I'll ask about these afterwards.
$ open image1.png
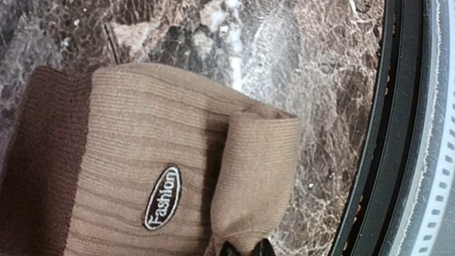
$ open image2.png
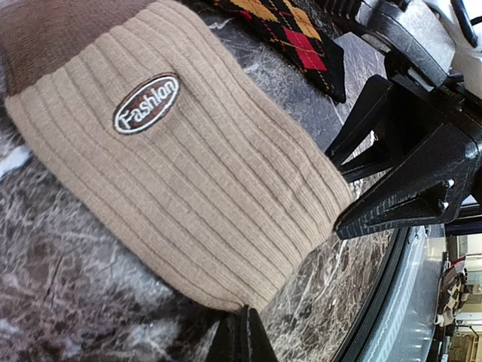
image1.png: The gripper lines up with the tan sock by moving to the left.
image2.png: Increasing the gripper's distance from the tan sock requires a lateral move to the right.
